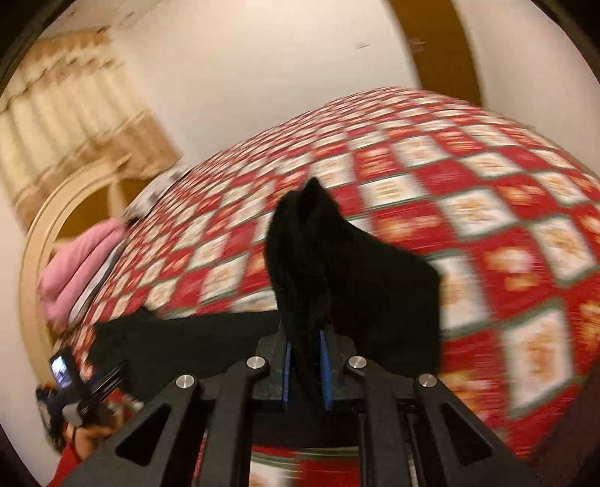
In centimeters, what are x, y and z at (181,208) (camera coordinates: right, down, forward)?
(-45.1, -18.7, 76.8)

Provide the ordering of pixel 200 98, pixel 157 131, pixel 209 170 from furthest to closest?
pixel 200 98 > pixel 157 131 > pixel 209 170

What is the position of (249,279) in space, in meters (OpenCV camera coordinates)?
(-0.075, 0.029, 0.323)

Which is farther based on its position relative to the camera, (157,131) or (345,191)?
(157,131)

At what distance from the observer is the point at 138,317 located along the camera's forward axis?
352 millimetres

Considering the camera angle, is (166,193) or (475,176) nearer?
(475,176)

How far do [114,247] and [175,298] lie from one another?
2.457 ft

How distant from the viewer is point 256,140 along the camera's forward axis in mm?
1124

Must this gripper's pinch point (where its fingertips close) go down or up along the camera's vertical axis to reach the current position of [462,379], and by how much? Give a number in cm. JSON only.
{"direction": "down", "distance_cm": 6.5}

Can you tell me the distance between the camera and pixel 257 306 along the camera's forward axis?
27.9 cm

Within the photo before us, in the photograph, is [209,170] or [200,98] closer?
[209,170]

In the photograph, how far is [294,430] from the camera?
154 mm

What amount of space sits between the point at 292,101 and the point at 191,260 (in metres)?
2.074

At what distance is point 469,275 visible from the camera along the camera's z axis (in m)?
0.192

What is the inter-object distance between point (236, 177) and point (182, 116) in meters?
1.931

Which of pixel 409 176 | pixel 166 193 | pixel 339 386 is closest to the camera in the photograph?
pixel 339 386

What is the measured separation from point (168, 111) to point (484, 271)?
273.4 centimetres

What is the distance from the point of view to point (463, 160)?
0.312 metres

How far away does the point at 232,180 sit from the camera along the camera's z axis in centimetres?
73.3

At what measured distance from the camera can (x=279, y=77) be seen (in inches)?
65.99

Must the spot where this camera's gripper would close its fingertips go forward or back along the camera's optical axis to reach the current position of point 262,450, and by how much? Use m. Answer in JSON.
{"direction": "forward", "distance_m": 0.035}

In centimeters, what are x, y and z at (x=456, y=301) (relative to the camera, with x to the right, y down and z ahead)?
(14.9, 4.1, 18.4)

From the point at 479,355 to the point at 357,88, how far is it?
2.392 meters

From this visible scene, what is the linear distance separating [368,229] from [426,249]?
8.4 centimetres

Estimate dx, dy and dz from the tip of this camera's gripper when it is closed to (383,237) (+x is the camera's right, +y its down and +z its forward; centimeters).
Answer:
(10.0, -6.3, 14.5)

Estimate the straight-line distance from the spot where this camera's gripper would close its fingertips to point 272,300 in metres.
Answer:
0.148

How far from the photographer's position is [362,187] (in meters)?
0.374
